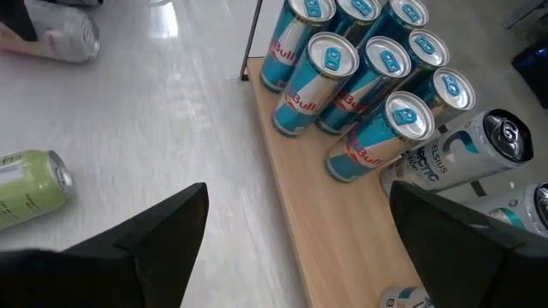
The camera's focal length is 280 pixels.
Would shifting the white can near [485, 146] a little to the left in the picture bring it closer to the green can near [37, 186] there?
yes

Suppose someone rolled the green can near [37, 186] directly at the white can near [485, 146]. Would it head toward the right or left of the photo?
right

